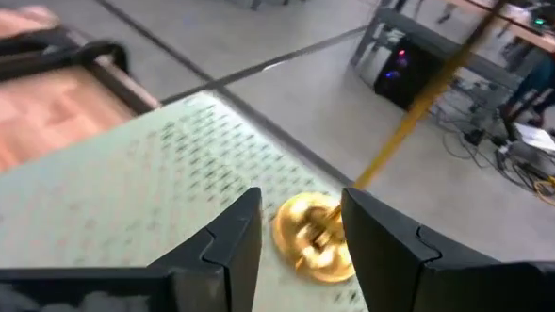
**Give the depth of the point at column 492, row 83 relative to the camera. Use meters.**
approximately 2.436 meters

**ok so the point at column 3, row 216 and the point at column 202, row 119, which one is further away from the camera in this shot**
the point at column 202, row 119

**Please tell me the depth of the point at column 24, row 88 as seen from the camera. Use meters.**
approximately 0.406 meters

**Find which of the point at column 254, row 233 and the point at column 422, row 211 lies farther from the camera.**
the point at column 422, row 211

